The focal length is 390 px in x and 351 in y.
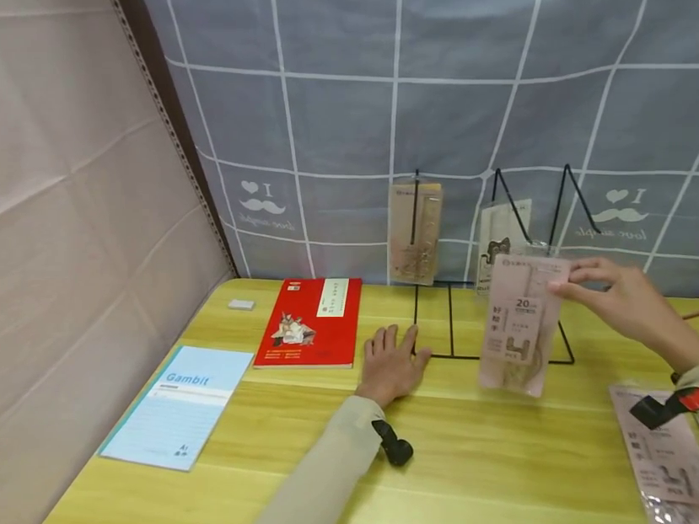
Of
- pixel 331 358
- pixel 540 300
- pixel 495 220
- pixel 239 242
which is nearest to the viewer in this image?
pixel 540 300

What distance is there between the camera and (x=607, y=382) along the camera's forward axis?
56.9cm

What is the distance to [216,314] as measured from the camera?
31.00 inches

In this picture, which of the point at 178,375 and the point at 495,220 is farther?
the point at 178,375

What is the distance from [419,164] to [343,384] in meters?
0.40

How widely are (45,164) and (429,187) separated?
51.0 centimetres

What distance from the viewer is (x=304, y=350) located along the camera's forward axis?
681mm

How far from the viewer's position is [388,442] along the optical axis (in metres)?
0.50

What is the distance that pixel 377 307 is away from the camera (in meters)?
0.75

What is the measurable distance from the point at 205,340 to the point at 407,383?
1.240 feet

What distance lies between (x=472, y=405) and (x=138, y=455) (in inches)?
18.46

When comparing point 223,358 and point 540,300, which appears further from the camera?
point 223,358

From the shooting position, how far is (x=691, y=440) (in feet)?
1.55

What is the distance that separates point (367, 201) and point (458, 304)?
0.28m

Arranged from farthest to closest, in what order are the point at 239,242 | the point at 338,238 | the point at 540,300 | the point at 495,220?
1. the point at 239,242
2. the point at 338,238
3. the point at 495,220
4. the point at 540,300

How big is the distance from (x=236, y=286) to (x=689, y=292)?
2.963 feet

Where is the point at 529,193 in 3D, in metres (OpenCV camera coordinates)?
(0.300, -0.127, 0.636)

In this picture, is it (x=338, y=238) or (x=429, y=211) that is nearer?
(x=429, y=211)

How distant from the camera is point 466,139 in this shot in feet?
1.86

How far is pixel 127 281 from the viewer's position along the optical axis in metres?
0.65

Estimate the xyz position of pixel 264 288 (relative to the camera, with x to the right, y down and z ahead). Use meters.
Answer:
(-0.180, 0.062, 0.853)

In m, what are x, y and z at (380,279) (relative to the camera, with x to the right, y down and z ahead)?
(0.065, 0.041, 0.818)

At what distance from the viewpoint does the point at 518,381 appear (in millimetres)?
513
